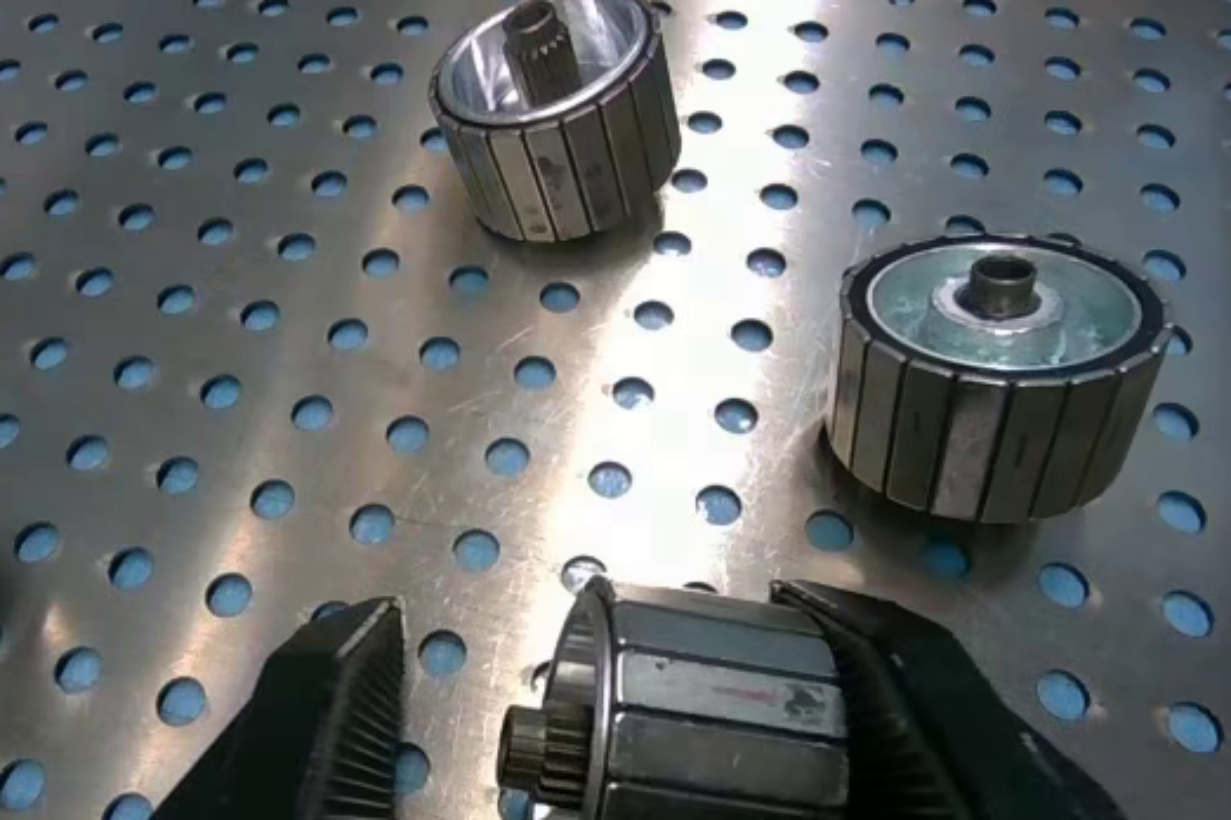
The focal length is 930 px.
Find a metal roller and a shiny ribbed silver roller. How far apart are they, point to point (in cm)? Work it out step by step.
Metal roller: at (1001, 356), depth: about 10.3 cm
Shiny ribbed silver roller: at (550, 97), depth: about 13.6 cm
Gap in the image plane: about 6.5 cm
Depth gap = 13.6 - 10.3 = 3.3 cm
Distance = sqrt(gap in the image plane^2 + depth gap^2) = sqrt(6.5^2 + 3.3^2) = 7.3 cm
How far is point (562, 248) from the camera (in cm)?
15.2
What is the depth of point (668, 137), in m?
0.14
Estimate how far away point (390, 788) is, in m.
0.10
